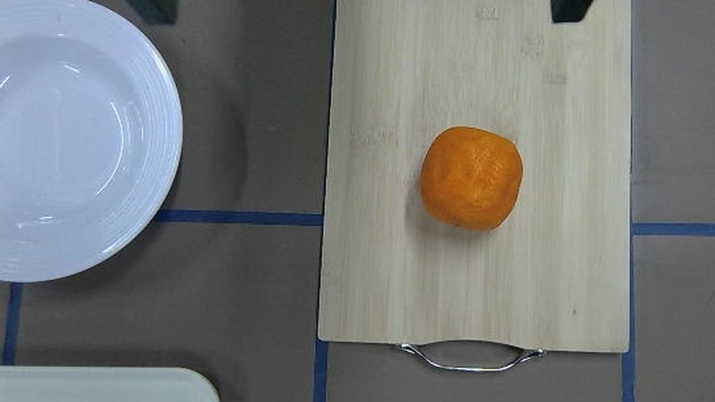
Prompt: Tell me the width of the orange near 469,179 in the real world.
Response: 7.0 centimeters

